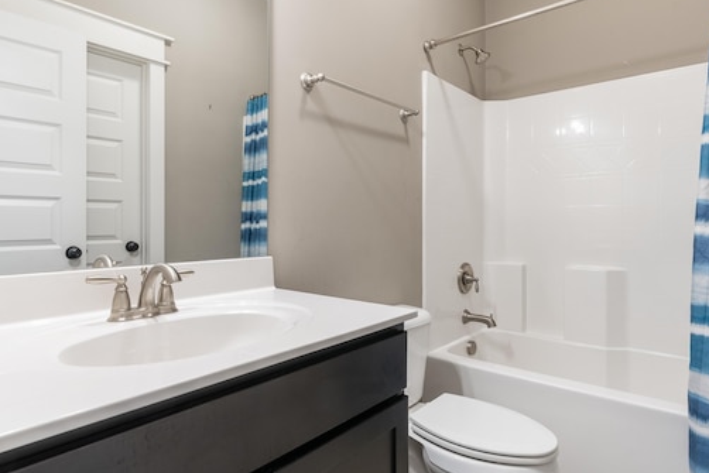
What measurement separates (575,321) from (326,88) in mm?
1664

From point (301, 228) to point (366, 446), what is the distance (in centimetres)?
74

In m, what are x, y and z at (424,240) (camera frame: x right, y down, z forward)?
(0.32, 0.02, 1.93)

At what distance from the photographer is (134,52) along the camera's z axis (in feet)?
3.48

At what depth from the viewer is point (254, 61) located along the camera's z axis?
1.29m

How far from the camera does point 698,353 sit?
4.15 ft

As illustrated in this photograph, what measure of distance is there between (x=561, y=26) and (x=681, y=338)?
1656 mm

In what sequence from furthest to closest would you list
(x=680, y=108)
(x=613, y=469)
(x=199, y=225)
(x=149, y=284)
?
(x=680, y=108), (x=613, y=469), (x=199, y=225), (x=149, y=284)

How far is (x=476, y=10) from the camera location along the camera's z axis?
2399 millimetres

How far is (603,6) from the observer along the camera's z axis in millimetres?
2106

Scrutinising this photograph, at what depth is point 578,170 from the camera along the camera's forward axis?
218 centimetres

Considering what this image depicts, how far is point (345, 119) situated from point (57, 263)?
99cm

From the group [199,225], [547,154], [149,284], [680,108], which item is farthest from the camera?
[547,154]

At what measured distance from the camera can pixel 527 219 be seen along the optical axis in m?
2.36

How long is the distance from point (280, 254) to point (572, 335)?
1.60 metres

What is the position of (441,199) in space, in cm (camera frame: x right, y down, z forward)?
(42, -18, 205)

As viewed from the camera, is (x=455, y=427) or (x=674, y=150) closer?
(x=455, y=427)

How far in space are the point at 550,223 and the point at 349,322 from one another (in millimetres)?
1774

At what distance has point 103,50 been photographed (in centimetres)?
100

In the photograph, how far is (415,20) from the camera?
1883mm

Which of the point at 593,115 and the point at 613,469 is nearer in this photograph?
the point at 613,469

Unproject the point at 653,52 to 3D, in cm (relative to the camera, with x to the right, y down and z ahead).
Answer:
(142, -87, 198)

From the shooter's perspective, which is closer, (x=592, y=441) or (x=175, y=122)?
(x=175, y=122)
